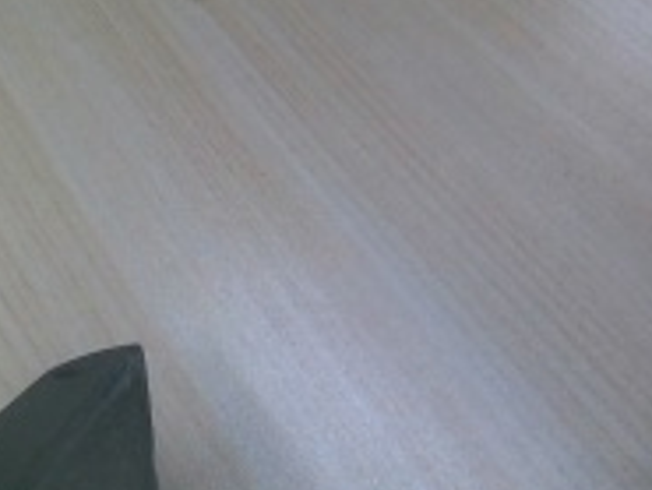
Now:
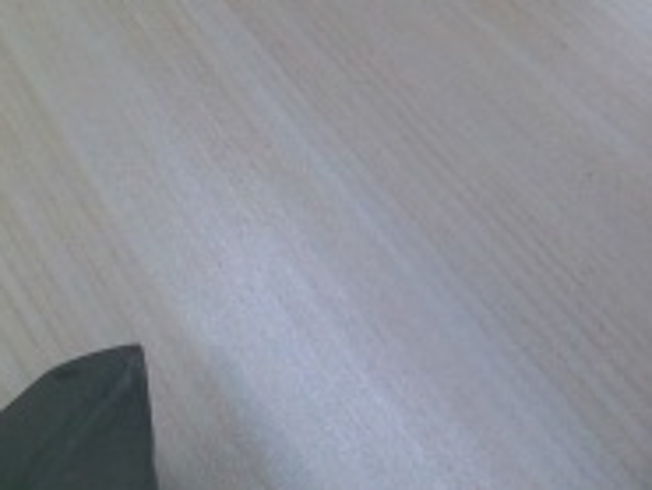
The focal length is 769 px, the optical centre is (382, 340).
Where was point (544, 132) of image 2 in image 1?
[521, 131]
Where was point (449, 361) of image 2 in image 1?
[427, 362]
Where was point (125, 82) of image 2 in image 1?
[101, 88]
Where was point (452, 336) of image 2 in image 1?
[431, 337]
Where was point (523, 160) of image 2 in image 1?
[500, 159]
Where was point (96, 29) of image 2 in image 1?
[72, 35]
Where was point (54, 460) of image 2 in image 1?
on the gripper
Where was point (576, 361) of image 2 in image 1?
[554, 360]
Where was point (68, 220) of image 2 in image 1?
[45, 226]
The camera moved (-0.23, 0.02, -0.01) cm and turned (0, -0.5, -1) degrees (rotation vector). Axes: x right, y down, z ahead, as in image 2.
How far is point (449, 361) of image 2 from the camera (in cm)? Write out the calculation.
Same point in image 1: (427, 362)
Lens distortion: small
Without the rotation = (427, 362) rotated by (0, 0.5, 1) degrees = (433, 363)
Disparity in x = 433 - 449 = -16 px
Pixels from centre = 433 - 382 = 51 px
Depth = (focal length × move right - pixels from centre × move ahead) / disparity = (769 × (-0.23) - 51 × (-0.01)) / (-16) = (-176.87 - (-0.51)) / (-16) = -176.36 / (-16) = 11.0 cm
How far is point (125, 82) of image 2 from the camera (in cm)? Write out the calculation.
Same point in image 1: (101, 88)
Lens distortion: small
Without the rotation = (101, 88) rotated by (0, 0.5, 1) degrees = (113, 84)
Disparity in x = 113 - 125 = -12 px
Pixels from centre = 113 - 382 = -269 px
Depth = (focal length × move right - pixels from centre × move ahead) / disparity = (769 × (-0.23) - (-269) × (-0.01)) / (-12) = (-176.87 - 2.69) / (-12) = -179.56 / (-12) = 15.0 cm
